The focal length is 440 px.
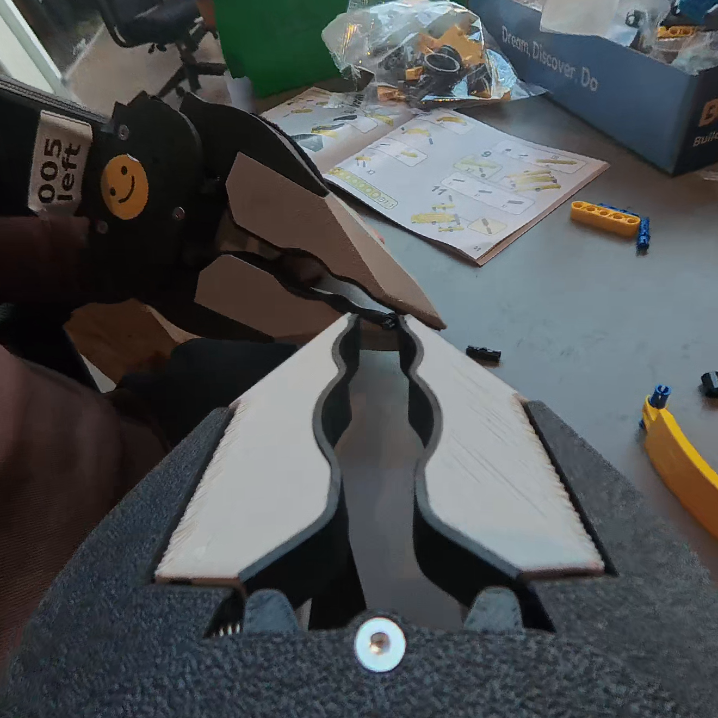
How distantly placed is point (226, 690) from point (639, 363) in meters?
0.198

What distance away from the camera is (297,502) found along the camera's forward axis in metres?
0.074

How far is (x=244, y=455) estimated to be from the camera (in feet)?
0.276

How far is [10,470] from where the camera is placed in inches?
8.25

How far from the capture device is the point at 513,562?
63mm

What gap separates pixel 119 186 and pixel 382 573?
0.613 ft

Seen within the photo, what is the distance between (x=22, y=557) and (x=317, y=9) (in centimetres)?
53.8

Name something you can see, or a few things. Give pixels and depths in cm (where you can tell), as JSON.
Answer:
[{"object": "grey table", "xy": [596, 350], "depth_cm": 19.5}, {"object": "spare black pin", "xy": [484, 353]}, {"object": "small black pin", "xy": [388, 322]}, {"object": "instruction booklet", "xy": [456, 181], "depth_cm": 31.1}, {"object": "blue box", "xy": [709, 113], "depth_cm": 23.1}]

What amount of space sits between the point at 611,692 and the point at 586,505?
3.0cm

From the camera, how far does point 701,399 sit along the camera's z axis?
0.551 feet

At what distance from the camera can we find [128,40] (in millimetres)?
2642

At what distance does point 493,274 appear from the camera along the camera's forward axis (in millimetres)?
245

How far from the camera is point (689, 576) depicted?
0.197ft

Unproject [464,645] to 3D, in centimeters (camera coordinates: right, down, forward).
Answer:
(1.3, 3.4, 5.1)

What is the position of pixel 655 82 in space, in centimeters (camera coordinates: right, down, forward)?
(17.3, -15.9, 24.6)
